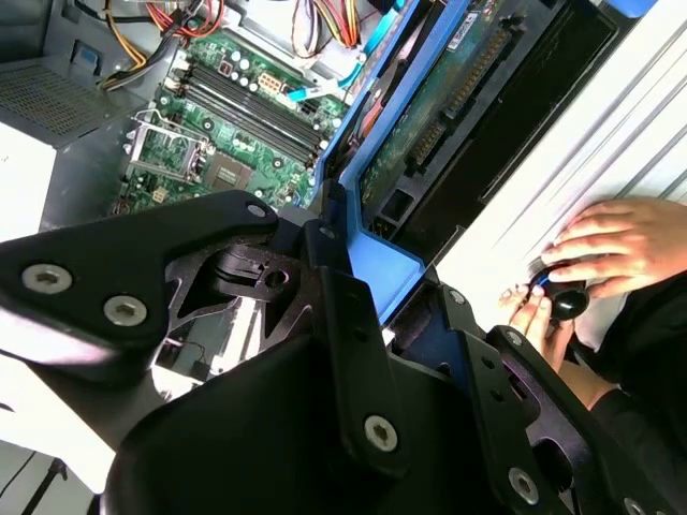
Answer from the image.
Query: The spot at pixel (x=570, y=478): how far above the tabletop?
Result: Its height is 369 mm.
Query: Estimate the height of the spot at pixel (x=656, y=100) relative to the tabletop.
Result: Its height is 0 mm.
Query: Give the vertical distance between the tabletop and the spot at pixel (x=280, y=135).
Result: Its height is 17 mm.
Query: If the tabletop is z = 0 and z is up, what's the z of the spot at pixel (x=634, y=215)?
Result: It's 30 mm up.
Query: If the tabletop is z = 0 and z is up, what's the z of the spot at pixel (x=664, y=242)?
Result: It's 55 mm up.
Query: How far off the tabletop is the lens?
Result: The camera is at 423 mm.
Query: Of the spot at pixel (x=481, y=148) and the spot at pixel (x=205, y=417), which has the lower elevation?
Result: The spot at pixel (x=481, y=148) is lower.
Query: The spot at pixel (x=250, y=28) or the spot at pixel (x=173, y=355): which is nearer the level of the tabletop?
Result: The spot at pixel (x=250, y=28) is lower.
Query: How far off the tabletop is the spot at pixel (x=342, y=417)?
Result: Its height is 381 mm.
